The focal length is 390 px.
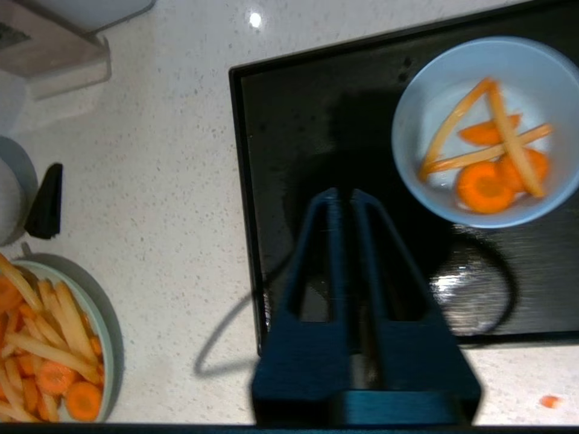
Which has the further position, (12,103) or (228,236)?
(12,103)

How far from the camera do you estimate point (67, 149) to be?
402mm

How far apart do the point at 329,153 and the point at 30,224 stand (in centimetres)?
30.4

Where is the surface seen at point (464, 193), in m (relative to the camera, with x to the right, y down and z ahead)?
(0.123, -0.017, 0.268)

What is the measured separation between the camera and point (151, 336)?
37.3cm

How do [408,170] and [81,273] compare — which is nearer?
[408,170]

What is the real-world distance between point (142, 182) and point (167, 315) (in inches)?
4.96

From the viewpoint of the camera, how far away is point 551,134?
0.825ft

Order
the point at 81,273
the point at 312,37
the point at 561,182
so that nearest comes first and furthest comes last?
the point at 561,182 → the point at 312,37 → the point at 81,273

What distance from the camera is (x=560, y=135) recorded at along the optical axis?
24.4 centimetres

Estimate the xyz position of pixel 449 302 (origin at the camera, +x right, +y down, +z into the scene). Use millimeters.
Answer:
(122, 66, 291)

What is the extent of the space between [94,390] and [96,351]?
34 millimetres

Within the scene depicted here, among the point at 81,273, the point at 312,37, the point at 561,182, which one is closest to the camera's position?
the point at 561,182

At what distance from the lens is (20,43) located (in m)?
0.353

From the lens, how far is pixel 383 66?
30.6cm

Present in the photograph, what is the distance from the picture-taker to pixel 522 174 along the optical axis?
0.811 feet

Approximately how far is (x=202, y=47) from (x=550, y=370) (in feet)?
1.277

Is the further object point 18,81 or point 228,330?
point 18,81

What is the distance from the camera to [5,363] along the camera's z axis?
1.258 feet

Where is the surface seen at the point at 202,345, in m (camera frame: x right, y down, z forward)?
(-0.077, 0.116, 0.358)

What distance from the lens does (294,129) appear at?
1.074 ft

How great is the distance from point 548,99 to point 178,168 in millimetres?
298

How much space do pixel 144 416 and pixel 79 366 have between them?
0.076m
